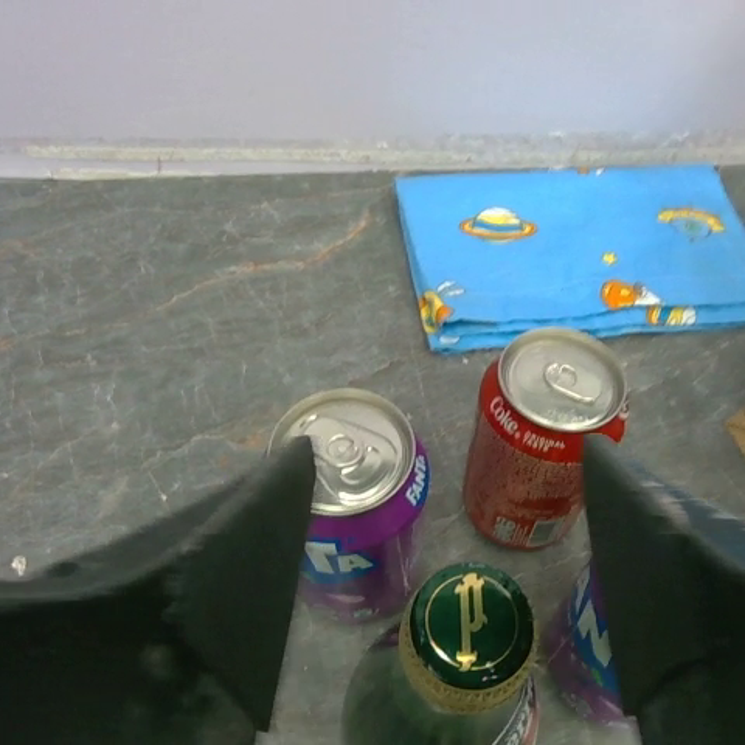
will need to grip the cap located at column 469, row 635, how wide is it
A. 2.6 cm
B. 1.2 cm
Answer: A.
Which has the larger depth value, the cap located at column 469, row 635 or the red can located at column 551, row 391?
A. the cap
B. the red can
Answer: B.
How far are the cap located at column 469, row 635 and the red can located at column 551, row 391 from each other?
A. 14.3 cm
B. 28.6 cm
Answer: A.
